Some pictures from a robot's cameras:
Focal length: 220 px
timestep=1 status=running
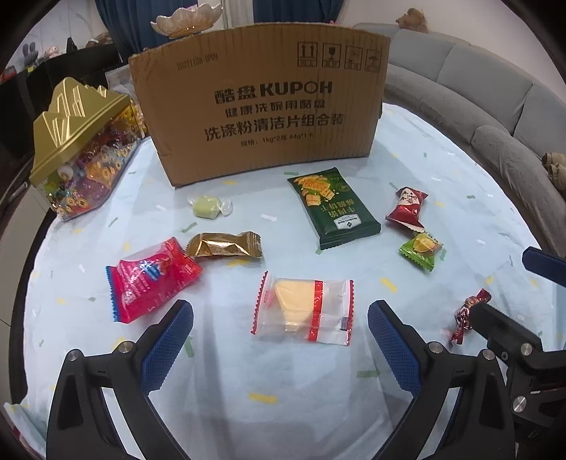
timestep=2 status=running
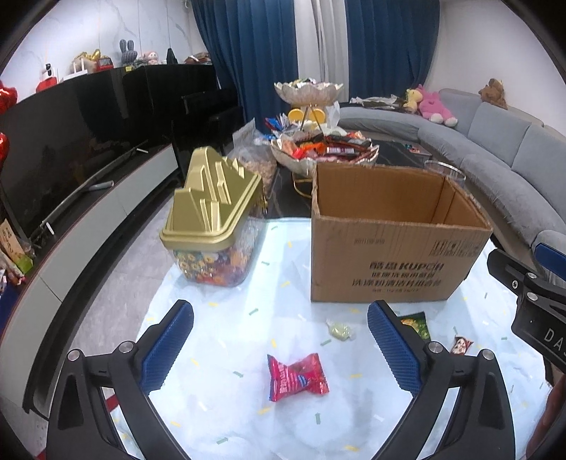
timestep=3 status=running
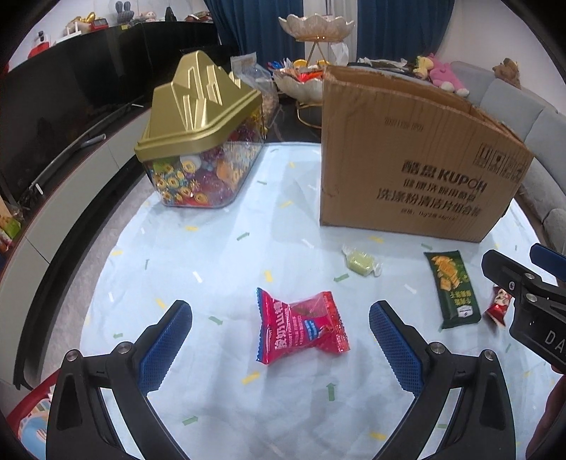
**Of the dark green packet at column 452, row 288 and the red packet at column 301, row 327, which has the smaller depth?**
The red packet is closer to the camera.

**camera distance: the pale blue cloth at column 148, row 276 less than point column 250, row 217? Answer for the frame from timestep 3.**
Yes

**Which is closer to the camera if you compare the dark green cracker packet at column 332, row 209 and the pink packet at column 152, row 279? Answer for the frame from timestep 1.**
The pink packet sits closer.

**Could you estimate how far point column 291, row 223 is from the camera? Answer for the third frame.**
I'd say 23.6 cm.

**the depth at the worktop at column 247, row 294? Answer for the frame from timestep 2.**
About 32.0 cm from the camera.

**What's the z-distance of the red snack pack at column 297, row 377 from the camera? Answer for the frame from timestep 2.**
About 19.4 cm from the camera.

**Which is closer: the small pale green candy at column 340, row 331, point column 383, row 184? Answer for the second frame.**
The small pale green candy at column 340, row 331 is the nearer one.

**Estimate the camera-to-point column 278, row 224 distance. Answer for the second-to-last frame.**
About 44.5 cm from the camera.

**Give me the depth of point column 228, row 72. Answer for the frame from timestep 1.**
The depth is 12.9 cm.

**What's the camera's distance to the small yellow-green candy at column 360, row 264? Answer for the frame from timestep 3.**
About 18.9 cm.

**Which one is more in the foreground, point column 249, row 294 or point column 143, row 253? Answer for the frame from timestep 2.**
Point column 249, row 294, by the look of it.

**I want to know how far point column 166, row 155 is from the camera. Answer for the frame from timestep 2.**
Point column 166, row 155 sits about 133.2 cm away.

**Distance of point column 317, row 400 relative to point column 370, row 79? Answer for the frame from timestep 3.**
Somewhere around 33.8 cm.

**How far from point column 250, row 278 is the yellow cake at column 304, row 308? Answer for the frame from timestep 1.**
My estimate is 4.4 cm.

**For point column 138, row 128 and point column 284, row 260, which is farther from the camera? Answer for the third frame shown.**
Point column 138, row 128 is the farther one.

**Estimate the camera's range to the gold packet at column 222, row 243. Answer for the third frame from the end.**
Roughly 14.8 cm.

